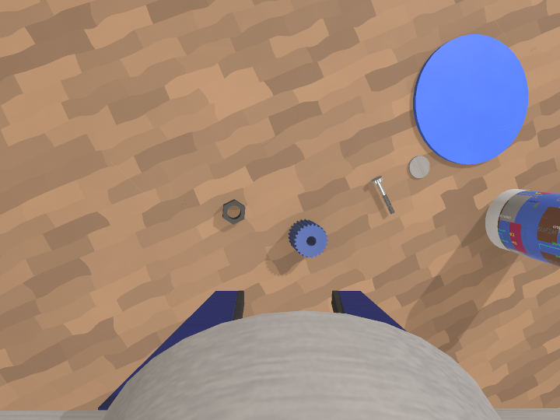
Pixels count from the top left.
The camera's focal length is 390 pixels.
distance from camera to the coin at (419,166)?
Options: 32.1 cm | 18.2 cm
32.1 cm

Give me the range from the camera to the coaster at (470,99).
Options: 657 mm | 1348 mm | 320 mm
320 mm

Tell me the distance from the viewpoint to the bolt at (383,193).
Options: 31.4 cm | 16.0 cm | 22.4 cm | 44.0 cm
31.4 cm

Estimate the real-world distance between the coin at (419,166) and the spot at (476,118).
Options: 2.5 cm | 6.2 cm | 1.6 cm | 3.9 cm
6.2 cm

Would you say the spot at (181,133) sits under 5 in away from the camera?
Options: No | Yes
No

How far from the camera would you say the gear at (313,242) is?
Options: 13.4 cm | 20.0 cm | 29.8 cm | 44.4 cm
29.8 cm

